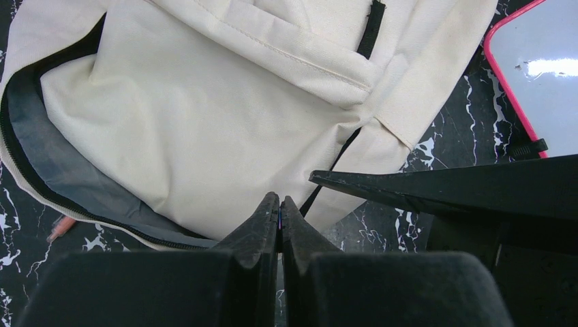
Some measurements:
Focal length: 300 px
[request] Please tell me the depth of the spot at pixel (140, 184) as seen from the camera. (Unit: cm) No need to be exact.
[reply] Roughly 25 centimetres.
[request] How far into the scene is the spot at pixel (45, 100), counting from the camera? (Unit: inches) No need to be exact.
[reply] Roughly 9 inches.
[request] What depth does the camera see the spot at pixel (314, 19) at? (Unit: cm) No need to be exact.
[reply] Roughly 22 centimetres.
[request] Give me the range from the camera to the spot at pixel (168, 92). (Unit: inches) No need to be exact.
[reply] Roughly 11 inches.
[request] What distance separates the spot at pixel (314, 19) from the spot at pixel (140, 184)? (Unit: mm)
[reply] Roughly 193 millimetres.
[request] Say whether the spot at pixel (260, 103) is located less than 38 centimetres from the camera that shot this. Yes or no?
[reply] Yes.
